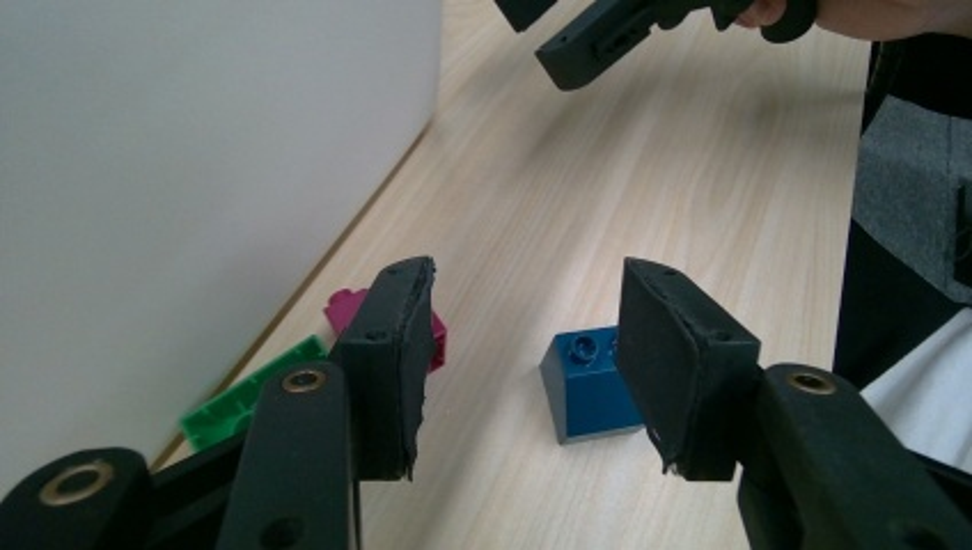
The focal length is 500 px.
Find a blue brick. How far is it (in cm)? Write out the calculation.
Pixel: (585, 383)
Edges: (575, 330), (602, 436)
Span in the image = √((602 - 575)² + (436 - 330)²) = 109 px
Physical span ≈ 3.8 cm
Depth = focal length × physical span / span in the image = 500 × 3.8 / 109 = 17.4 cm
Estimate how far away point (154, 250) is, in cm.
11.5
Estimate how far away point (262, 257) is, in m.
0.159
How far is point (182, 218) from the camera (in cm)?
11.8
